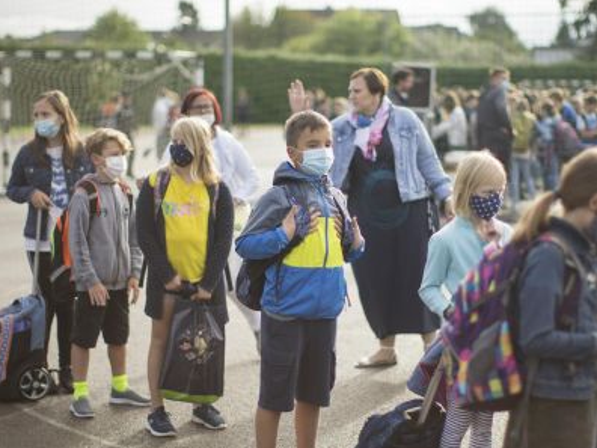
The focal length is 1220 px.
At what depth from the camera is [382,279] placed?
8.64 meters

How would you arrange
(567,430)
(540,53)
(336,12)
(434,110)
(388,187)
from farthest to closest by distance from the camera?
(336,12), (540,53), (434,110), (388,187), (567,430)

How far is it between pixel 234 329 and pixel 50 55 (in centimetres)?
1378

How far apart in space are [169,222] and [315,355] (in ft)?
4.88

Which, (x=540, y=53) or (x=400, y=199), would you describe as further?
(x=540, y=53)

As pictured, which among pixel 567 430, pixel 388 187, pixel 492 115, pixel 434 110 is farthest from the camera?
pixel 434 110

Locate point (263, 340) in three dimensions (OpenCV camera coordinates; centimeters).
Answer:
(-17, 55, 581)

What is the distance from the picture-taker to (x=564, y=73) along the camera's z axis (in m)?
44.2

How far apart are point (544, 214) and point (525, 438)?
745mm

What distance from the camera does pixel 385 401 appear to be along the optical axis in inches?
310

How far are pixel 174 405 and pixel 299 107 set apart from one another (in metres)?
2.16

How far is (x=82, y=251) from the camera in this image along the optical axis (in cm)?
740

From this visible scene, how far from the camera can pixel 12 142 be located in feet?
108

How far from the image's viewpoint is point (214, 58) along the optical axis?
5175 cm

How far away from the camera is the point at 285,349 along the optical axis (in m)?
5.73

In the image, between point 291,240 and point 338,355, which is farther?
point 338,355

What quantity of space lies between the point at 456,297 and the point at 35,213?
460 cm

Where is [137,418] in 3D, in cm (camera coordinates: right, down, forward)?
(-100, 121, 760)

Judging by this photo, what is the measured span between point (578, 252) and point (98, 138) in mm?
4162

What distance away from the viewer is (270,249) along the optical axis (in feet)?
18.4

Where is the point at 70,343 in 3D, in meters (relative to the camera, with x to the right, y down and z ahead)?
(-1.54, 0.80, 8.29)

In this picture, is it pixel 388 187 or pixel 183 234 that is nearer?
pixel 183 234

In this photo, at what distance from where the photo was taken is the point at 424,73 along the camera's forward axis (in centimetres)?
2132
